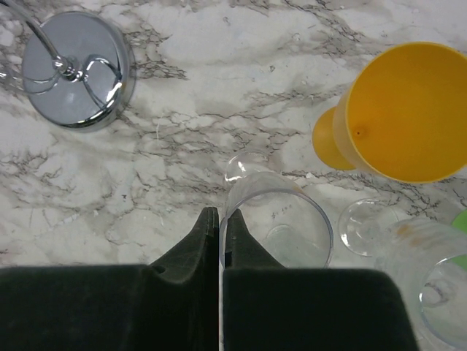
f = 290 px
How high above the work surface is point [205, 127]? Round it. 0 cm
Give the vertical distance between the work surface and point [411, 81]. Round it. 14 cm
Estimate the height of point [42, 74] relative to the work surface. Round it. 2 cm
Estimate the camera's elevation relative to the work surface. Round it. 35 cm
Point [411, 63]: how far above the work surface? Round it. 15 cm
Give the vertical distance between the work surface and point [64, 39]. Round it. 2 cm
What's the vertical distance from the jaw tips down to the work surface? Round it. 20 cm
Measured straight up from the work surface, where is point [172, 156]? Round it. 0 cm
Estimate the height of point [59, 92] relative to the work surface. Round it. 2 cm
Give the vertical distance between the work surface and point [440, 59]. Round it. 16 cm
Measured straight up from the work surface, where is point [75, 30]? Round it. 2 cm
